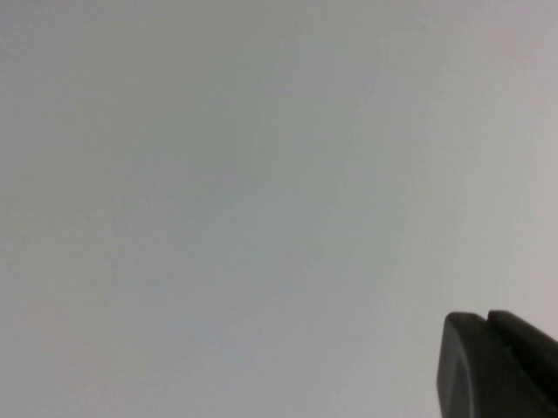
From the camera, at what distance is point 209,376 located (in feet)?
1.694

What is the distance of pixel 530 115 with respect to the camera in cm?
48.9

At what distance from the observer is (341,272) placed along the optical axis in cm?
50.6

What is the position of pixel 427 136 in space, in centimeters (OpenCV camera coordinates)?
(13.7, -6.7, 48.6)

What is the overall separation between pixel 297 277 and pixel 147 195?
0.527ft

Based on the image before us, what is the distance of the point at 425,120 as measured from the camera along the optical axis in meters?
0.482

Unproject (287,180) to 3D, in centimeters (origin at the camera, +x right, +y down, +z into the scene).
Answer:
(0.8, -2.7, 48.3)

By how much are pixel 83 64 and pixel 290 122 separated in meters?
0.183

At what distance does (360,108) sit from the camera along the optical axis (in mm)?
475

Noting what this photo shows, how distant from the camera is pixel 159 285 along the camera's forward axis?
49.4 centimetres

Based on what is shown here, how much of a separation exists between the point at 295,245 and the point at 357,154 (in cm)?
10.3

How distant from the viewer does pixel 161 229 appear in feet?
1.588

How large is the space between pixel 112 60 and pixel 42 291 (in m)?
0.220

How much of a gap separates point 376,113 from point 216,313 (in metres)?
0.242

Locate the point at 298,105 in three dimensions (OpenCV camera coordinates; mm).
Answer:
(17, -93, 470)

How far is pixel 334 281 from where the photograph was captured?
1.664 feet

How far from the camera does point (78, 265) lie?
48.4 centimetres

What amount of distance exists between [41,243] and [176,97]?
18.1cm
